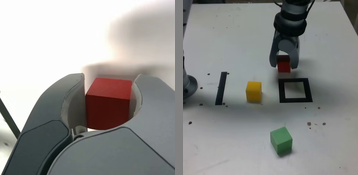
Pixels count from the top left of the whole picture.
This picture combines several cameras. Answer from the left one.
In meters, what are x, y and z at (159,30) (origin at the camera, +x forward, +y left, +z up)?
(0.145, -0.073, 0.058)

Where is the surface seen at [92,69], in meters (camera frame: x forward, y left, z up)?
(0.181, -0.006, 0.023)

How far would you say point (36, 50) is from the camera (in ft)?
0.601

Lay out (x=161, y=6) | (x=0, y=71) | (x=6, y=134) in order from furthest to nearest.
(x=6, y=134) → (x=0, y=71) → (x=161, y=6)

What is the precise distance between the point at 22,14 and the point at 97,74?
0.114m

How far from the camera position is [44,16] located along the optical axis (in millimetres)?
160

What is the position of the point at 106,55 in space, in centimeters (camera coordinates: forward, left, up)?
(16.9, -2.3, 3.8)

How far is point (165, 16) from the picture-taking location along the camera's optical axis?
5.46 inches

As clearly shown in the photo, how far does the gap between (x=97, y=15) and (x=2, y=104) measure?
219 mm

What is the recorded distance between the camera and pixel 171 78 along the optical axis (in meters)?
0.168

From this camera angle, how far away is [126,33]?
0.153m

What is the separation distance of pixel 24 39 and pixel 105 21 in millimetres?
105

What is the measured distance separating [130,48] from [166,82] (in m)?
0.061

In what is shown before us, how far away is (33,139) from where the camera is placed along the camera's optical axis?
0.066m

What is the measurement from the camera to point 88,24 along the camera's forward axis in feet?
0.510

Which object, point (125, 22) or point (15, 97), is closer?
point (125, 22)

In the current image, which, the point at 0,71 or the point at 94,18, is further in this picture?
the point at 0,71

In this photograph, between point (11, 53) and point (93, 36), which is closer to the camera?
point (93, 36)

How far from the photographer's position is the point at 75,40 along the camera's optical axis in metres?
0.168

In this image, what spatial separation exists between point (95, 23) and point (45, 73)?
0.095 meters

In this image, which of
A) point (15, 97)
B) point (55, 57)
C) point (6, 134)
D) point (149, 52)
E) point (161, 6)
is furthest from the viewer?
point (6, 134)

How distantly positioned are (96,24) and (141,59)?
0.210ft

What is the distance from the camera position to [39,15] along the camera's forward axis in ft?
0.528
